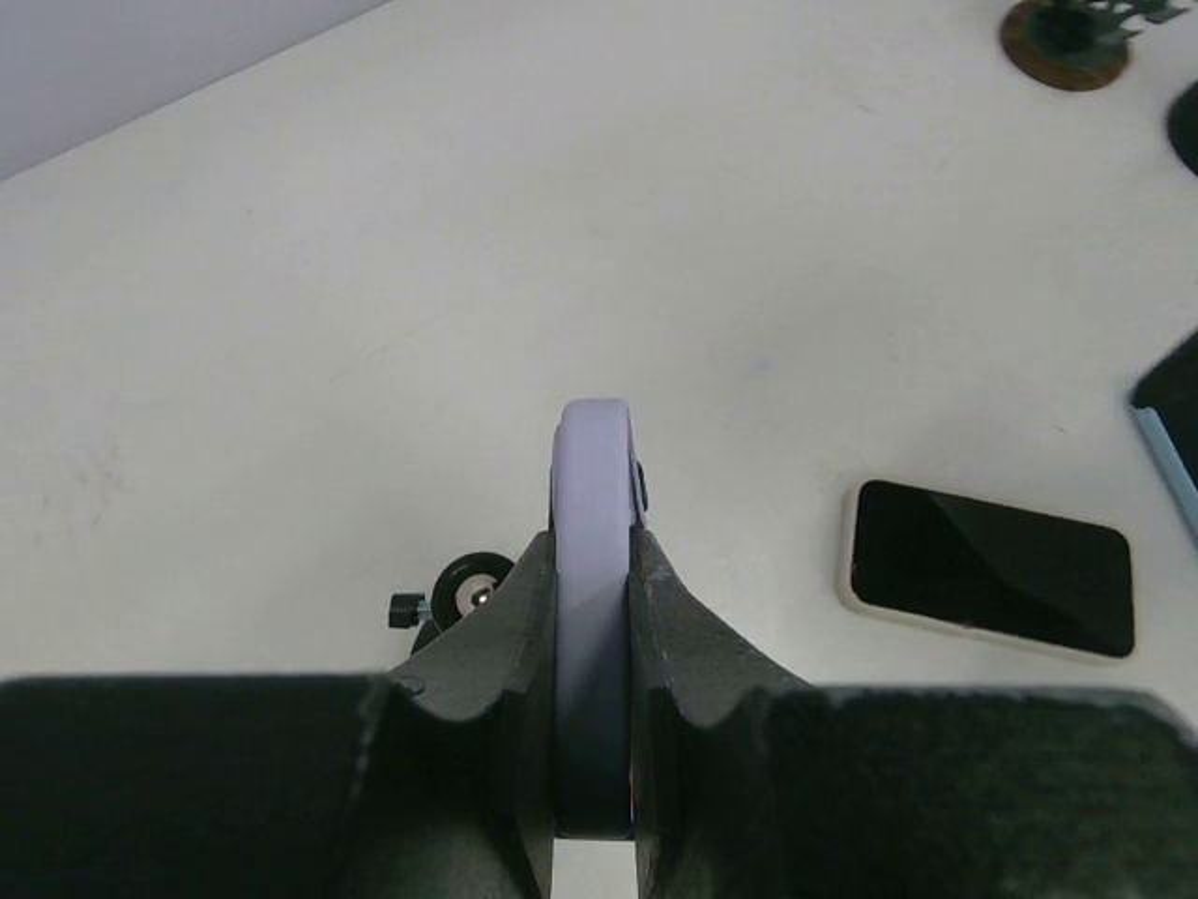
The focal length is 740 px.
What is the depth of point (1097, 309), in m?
0.446
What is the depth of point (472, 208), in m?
0.470
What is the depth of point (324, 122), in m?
0.497
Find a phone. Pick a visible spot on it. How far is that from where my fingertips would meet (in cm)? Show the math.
Where the fingertips would meet: at (595, 546), depth ≈ 14.9 cm
Phone: at (949, 562), depth ≈ 37.4 cm
Ahead = object depth − fingertip depth = 37.4 − 14.9 = 22.5 cm
Right of the fingertips ≈ 17.9 cm
Down from the fingertips ≈ 3.5 cm
Distance = √(ahead² + right² + down²) = √(22.5² + 17.9² + 3.5²) = 29.0 cm
